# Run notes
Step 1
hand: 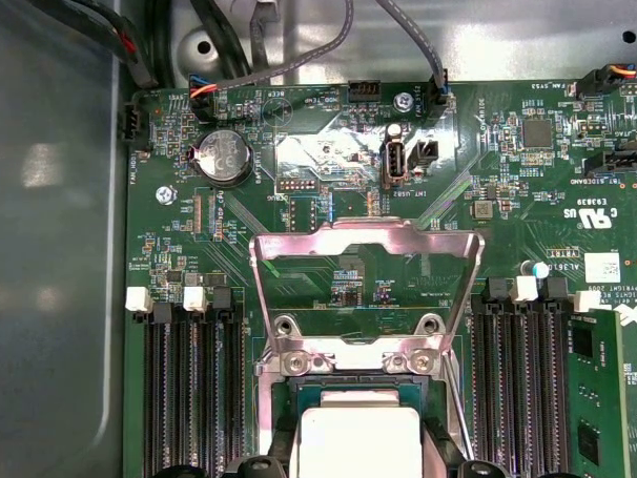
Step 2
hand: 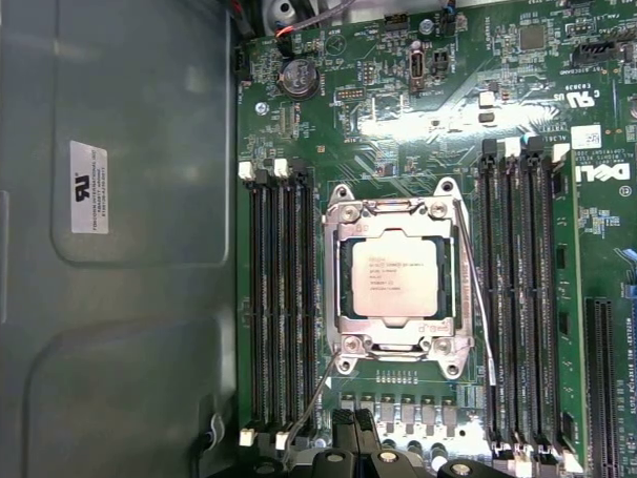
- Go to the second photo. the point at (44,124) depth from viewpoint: 12.5 cm
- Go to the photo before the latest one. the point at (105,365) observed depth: 15.2 cm
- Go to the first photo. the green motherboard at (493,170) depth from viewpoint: 16.2 cm
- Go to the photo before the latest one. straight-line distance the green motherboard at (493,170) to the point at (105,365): 16.4 cm
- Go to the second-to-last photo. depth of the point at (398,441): 14.0 cm
